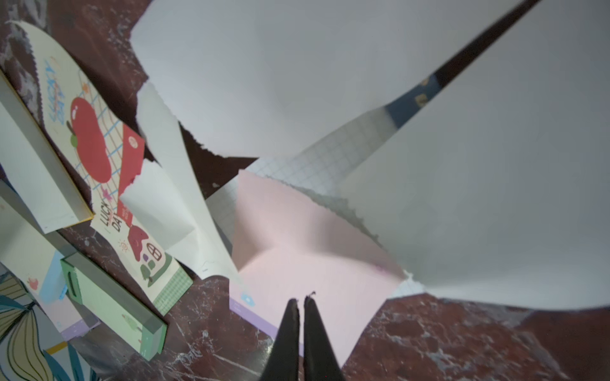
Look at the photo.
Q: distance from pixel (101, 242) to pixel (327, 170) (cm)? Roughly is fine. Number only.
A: 29
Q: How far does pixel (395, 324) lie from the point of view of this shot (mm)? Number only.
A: 131
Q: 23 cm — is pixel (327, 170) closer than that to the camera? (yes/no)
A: yes
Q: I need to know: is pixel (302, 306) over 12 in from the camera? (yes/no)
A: no
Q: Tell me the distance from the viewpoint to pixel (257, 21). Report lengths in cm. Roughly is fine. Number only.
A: 8
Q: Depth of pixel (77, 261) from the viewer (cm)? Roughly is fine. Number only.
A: 26
